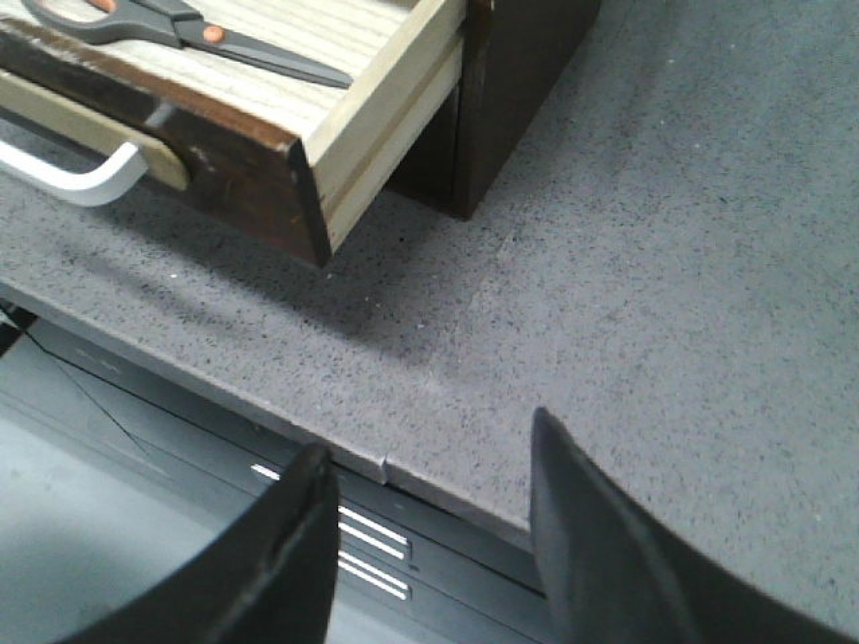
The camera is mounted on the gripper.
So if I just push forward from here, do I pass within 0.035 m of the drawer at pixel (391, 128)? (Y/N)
N
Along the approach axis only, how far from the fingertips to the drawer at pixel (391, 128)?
~0.206 m
